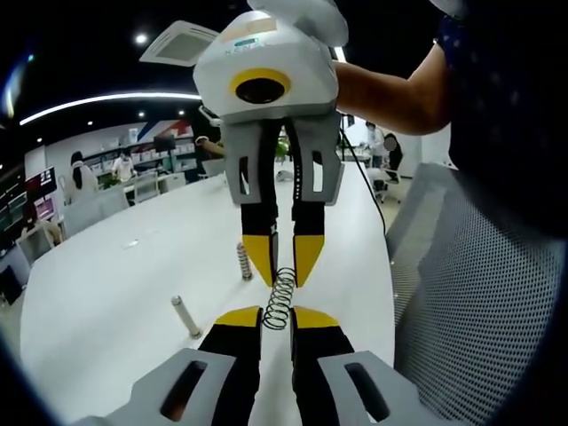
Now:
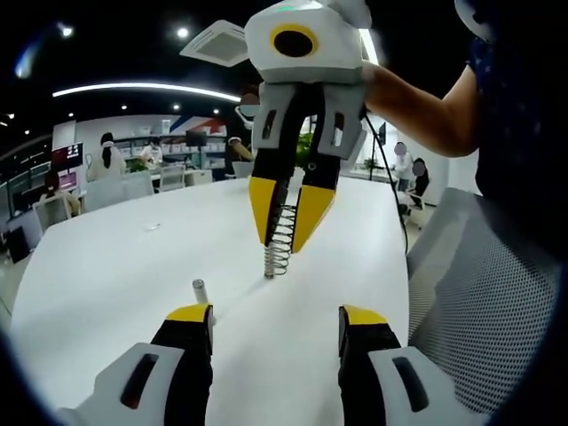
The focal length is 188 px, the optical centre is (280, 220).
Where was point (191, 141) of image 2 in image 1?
[160, 146]
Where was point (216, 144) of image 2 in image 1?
[185, 145]
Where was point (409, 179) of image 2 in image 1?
[382, 155]
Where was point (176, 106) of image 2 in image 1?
[141, 114]
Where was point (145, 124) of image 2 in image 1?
[113, 136]
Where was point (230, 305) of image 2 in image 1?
[217, 312]
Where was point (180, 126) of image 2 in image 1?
[147, 133]
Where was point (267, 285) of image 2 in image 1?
[246, 287]
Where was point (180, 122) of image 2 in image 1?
[147, 128]
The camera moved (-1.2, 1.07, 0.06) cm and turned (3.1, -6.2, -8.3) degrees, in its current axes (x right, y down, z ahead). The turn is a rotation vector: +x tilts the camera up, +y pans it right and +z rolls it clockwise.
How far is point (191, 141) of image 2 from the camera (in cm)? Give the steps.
In image 1: (160, 146)
Lens distortion: too large to triangulate
Depth ~ 342.2 cm
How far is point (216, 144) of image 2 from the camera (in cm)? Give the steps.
In image 1: (185, 145)
Lens distortion: too large to triangulate
Depth ~ 464.3 cm
